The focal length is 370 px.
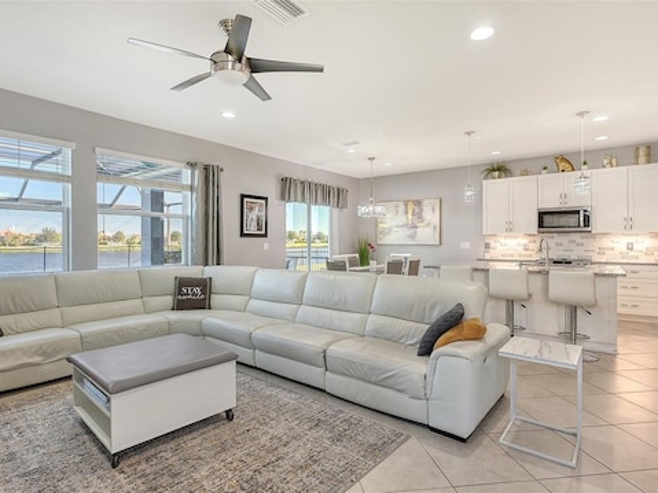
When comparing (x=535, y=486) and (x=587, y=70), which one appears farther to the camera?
(x=587, y=70)

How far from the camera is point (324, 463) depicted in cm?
218

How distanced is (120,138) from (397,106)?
11.1ft

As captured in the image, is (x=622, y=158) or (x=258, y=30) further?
(x=622, y=158)

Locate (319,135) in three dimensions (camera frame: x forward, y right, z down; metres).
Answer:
(5.30, -0.15, -1.57)

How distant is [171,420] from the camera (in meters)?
2.36

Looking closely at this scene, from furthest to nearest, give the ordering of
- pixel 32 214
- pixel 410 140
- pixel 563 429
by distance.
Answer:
pixel 410 140, pixel 32 214, pixel 563 429

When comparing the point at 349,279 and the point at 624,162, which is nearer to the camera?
the point at 349,279

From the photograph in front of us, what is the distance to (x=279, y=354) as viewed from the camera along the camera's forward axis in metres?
3.42

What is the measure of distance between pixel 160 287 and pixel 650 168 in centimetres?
719

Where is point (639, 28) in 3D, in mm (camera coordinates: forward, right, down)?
(2702, 2145, -1513)

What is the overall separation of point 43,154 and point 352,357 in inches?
156

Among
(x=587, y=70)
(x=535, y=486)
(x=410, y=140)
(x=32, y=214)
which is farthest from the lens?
(x=410, y=140)

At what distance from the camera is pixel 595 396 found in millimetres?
3222

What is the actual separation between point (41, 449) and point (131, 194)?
10.9ft

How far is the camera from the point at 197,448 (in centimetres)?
230

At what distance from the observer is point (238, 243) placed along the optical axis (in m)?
5.98

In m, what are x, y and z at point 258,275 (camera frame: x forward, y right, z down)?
(4.60, -0.88, 0.36)

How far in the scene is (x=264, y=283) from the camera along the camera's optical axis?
175 inches

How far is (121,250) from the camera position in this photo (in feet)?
15.5

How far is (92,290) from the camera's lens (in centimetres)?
400

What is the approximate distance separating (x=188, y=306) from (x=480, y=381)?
11.1 ft

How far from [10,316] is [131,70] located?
256 centimetres
